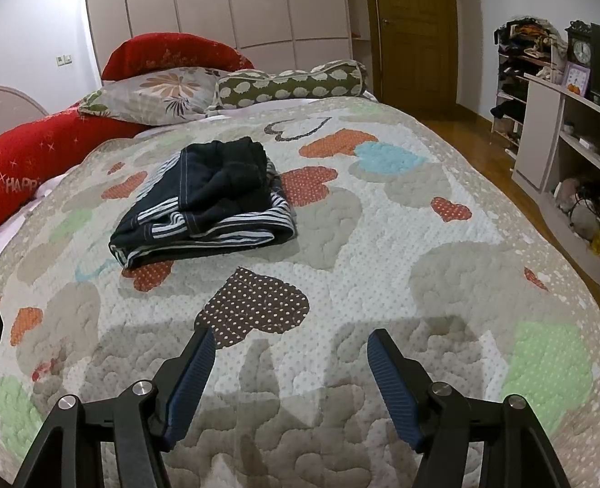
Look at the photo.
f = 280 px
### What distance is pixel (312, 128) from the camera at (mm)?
About 461 mm.

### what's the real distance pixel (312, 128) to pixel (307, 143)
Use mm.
About 72 mm.

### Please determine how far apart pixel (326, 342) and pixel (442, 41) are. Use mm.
About 3196 mm.

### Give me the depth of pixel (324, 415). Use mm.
About 125 mm.

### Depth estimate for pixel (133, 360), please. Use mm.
About 158 mm.

